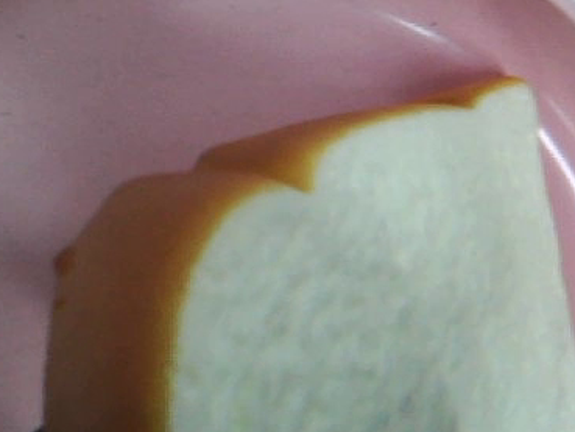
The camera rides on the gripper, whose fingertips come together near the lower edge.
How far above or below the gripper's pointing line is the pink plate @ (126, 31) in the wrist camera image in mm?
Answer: up 53 mm
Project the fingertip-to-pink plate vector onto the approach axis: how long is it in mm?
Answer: 67 mm
